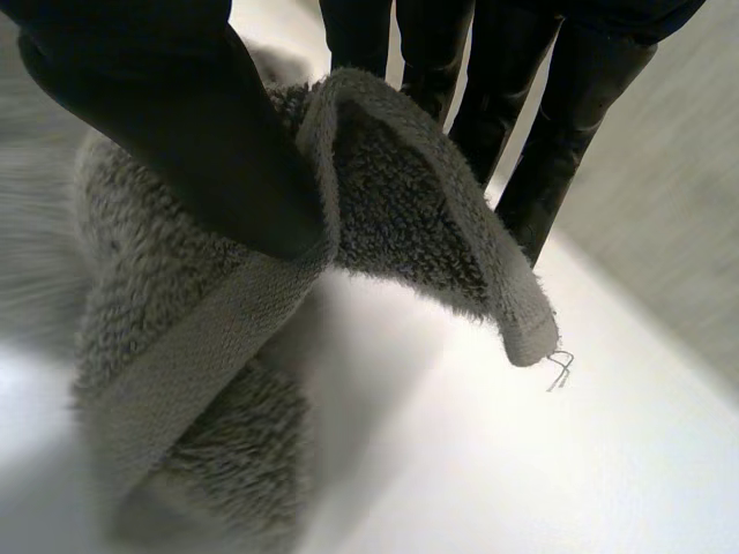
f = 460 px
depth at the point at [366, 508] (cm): 31.8
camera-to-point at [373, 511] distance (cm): 31.9
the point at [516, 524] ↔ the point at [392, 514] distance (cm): 10.9
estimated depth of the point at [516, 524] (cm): 35.6
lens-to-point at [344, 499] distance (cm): 31.6
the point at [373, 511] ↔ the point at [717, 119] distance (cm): 55.8
